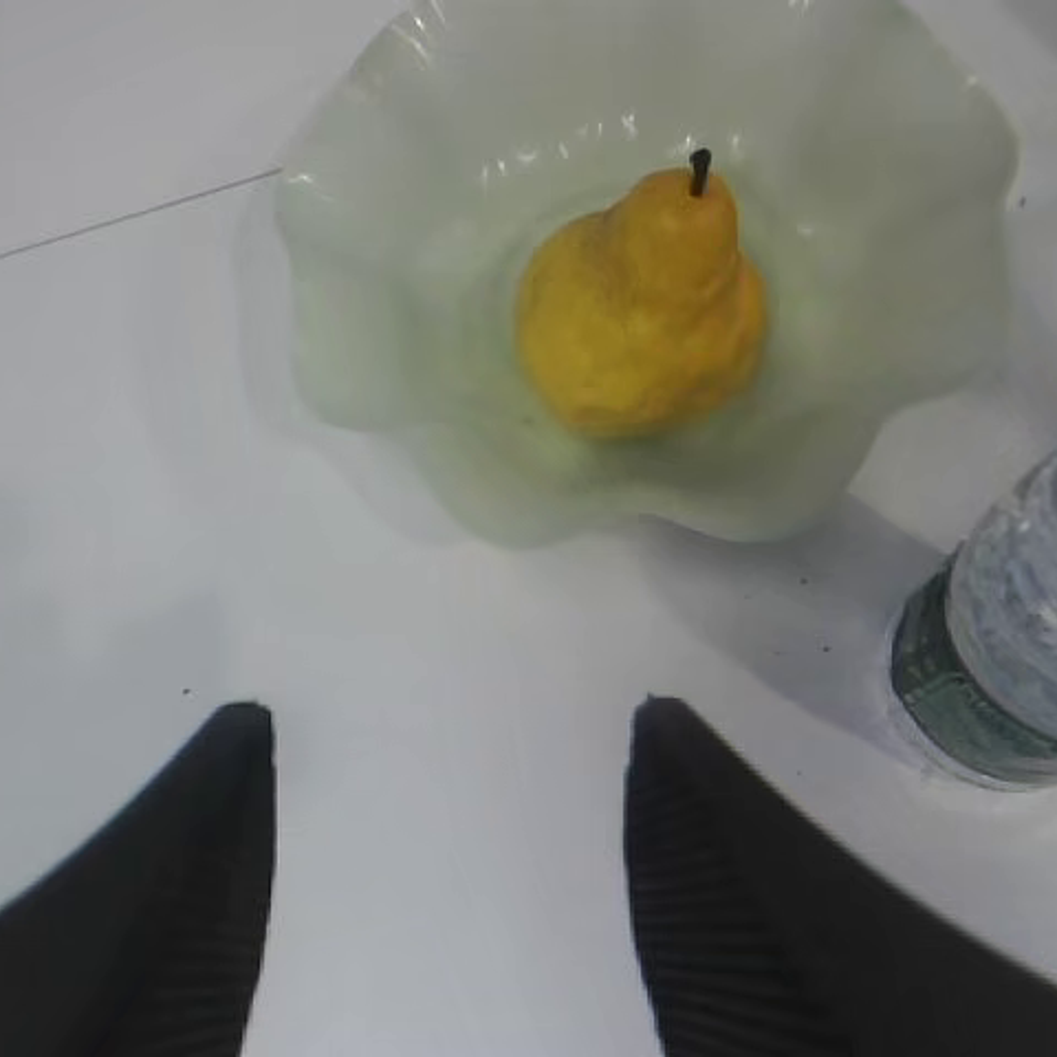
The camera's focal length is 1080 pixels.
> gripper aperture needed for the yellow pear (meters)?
0.07 m
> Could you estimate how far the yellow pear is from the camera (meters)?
0.30 m
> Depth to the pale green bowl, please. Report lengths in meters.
0.35 m
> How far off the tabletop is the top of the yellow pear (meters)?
0.09 m
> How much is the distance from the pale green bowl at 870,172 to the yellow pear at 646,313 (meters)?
0.11 m
